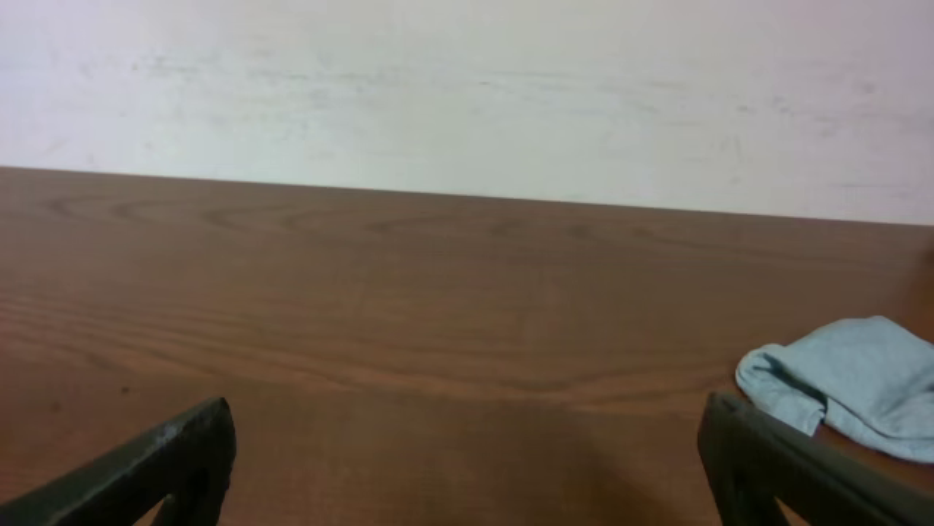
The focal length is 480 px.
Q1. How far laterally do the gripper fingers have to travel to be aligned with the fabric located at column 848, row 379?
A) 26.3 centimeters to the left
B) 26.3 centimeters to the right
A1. B

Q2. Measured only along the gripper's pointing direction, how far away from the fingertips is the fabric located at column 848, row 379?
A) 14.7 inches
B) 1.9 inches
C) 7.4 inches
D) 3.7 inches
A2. C

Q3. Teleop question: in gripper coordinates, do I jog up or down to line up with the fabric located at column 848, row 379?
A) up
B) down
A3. B

